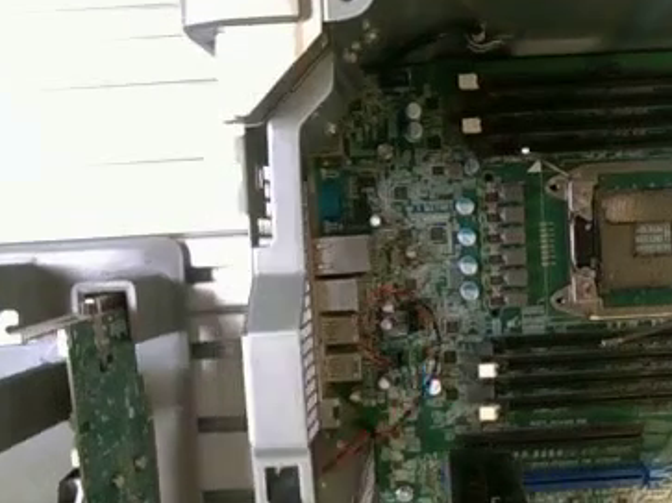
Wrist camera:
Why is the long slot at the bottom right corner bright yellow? That slot is blue, not yellow.
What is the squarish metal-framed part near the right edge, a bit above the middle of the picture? A processor socket
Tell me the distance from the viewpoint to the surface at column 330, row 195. 353 millimeters
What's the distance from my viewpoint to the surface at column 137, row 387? 356 millimeters
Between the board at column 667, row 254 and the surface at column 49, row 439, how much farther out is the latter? 55 millimeters
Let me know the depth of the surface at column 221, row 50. 218 millimeters
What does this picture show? It looks down into an open computer case with a green motherboard on the right, and a separate green circuit board stands at the lower left against a pale background.
